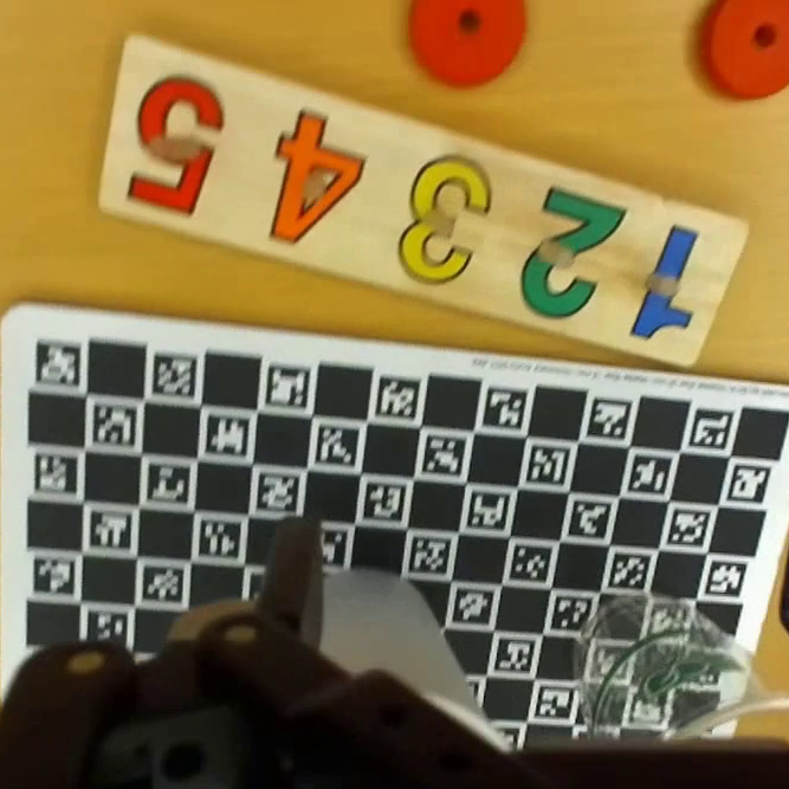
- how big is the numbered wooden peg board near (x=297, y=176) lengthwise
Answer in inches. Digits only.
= 8.5
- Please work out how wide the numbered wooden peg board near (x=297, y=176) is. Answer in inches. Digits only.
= 2.2
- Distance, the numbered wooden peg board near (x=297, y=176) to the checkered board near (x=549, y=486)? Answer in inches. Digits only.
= 5.7
